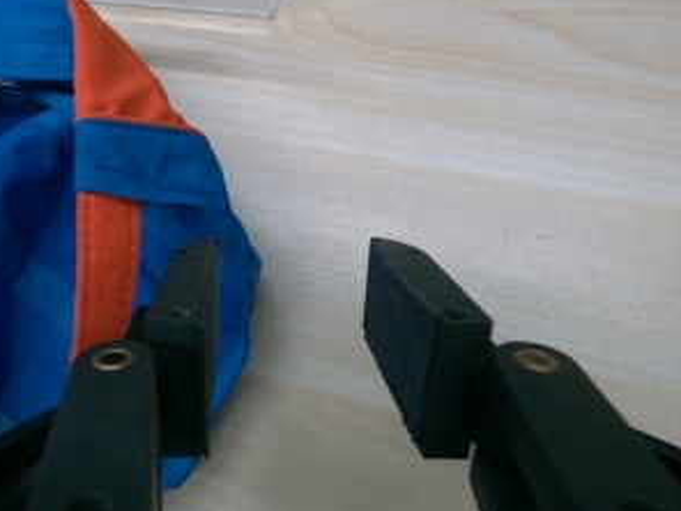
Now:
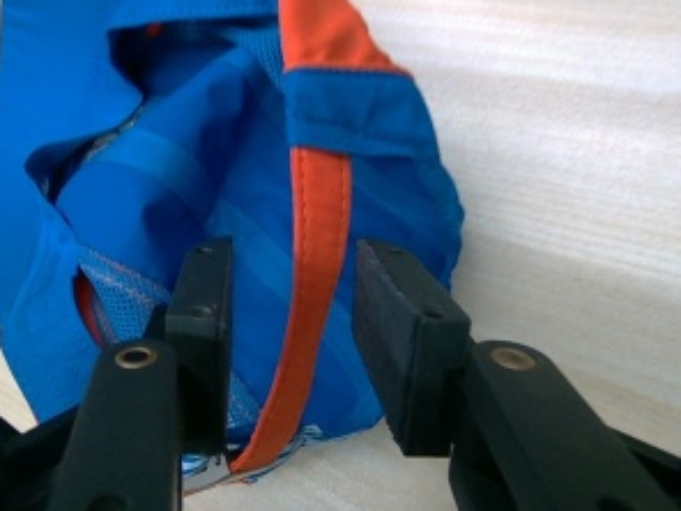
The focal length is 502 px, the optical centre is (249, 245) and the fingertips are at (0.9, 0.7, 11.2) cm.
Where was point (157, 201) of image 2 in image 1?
out of view
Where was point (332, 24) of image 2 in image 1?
[128, 85]
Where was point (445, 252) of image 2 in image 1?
[242, 297]
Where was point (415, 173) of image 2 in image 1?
[205, 221]
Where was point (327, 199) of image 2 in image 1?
[115, 242]
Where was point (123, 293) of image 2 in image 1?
out of view
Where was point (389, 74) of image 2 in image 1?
[182, 132]
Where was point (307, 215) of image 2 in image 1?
[91, 257]
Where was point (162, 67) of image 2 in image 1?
out of view
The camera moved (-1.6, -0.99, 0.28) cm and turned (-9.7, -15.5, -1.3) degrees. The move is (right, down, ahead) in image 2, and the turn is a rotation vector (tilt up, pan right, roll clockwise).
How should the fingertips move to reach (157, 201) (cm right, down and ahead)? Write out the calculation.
In image 1: out of view, so can't triangulate
Depth by eye ≈ 16.0 cm
Right of the camera = (x − centre x) × depth ÷ focal length = (157 − 249) × 16.0 ÷ 502 = -2.9 cm
Down from the camera = (y − centre y) × depth ÷ focal length = (201 − 245) × 16.0 ÷ 502 = -1.4 cm
Offset = (right, down, depth) − fingertips = (-2.9, -1.4, 16.0) − (0.9, 0.7, 11.2) = (-3.8, -2.1, 4.8) cm
Between the fingers? no
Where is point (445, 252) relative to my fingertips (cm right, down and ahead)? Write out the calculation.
In image 1: (242, 297)
Lens distortion: small
Corrected for the turn = (242, 297) rotated by (9.7, 15.5, 1.3) degrees = (381, 213)
Shift in x = 381 − 445 = -64 px
Pixels from centre = 381 − 249 = 132 px
Depth = (focal length × move right − pixels from centre × move ahead) ÷ shift = (502 × (-1.6) − 132 × 0.28) ÷ (-64) = (-803.2 − 36.96) ÷ (-64) = -840.16 ÷ (-64) = 13.1 cm
Right of the camera = (x − centre x) × depth ÷ focal length = (445 − 249) × 13.1 ÷ 502 = 5.1 cm
Down from the camera = (y − centre y) × depth ÷ focal length = (252 − 245) × 13.1 ÷ 502 = 0.2 cm
Offset = (right, down, depth) − fingertips = (5.1, 0.2, 13.1) − (0.9, 0.7, 11.2) = (4.2, -0.5, 1.9) cm
Between the fingers? no
